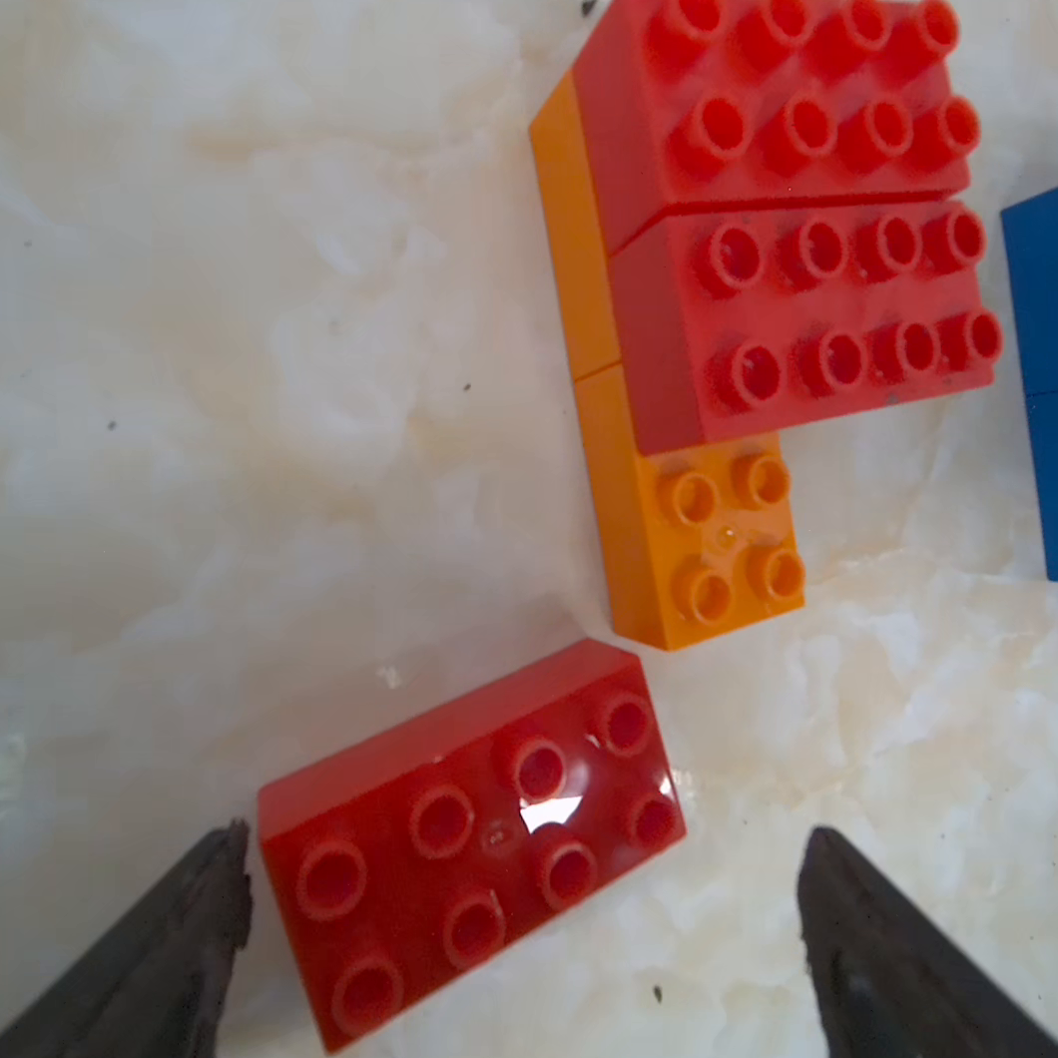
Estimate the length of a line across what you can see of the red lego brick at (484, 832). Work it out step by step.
True size ≈ 6.2 cm
Endpoints: (285, 925), (663, 751)
Apparent size = sqrt((663 - 285)^2 + (925 - 751)^2) = 416 px
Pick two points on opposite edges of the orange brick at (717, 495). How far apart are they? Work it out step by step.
True size ≈ 3.5 cm
Endpoints: (597, 515), (789, 484)
Apparent size = sqrt((789 - 597)^2 + (515 - 484)^2) = 194 px
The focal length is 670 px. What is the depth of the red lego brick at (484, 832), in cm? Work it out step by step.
Distance = focal length * true size / apparent size = 670 * 6.2 / 416 = 10.0 cm
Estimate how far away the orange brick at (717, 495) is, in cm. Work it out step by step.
Distance = focal length * true size / apparent size = 670 * 3.5 / 194 = 12.1 cm
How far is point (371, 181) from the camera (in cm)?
11.8
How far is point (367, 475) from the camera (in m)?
0.116
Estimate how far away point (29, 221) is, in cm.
9.9
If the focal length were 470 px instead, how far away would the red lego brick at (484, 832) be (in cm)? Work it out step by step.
Distance = focal length * true size / apparent size = 470 * 6.2 / 416 = 7.0 cm
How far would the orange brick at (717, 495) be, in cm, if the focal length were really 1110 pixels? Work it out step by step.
Distance = focal length * true size / apparent size = 1110 * 3.5 / 194 = 20.0 cm
